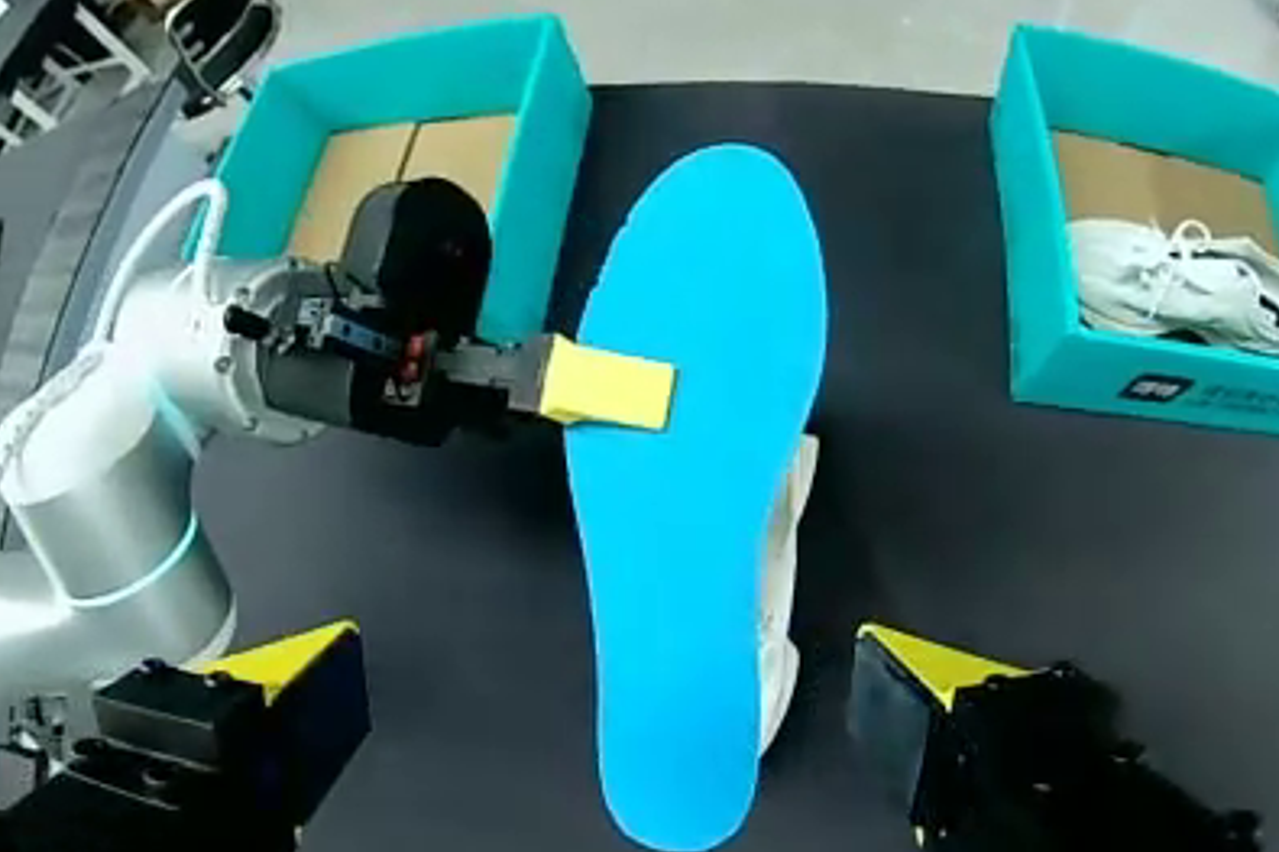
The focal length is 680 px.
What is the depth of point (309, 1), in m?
2.331
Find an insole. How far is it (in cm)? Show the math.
Position in the image: (681, 468)
Opposite edges: (568, 478), (776, 509)
Apparent span = √((776 - 568)² + (509 - 478)²) = 210 px
Real span ≈ 7.1 cm
Distance = focal length · real span / apparent span = 680 · 7.1 / 210 = 23.0 cm
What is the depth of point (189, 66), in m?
1.199
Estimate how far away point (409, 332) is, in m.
0.251
